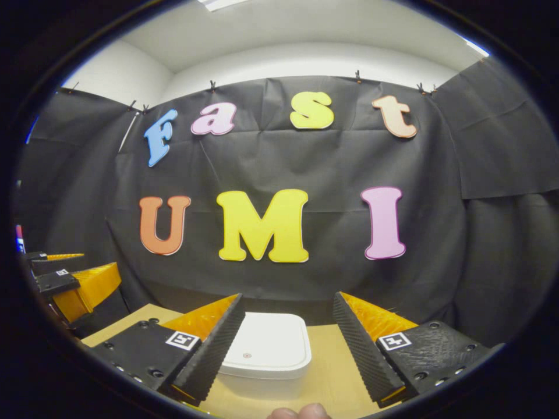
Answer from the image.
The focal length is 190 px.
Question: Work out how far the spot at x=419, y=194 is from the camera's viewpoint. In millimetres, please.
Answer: 575 mm

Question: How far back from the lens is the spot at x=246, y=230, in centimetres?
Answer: 67.9 cm

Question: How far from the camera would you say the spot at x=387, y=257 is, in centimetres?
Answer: 57.6 cm

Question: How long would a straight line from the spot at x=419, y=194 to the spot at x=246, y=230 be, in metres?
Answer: 0.702 m

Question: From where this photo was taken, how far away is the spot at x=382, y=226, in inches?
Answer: 23.3 in

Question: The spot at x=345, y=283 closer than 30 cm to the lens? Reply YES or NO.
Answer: NO

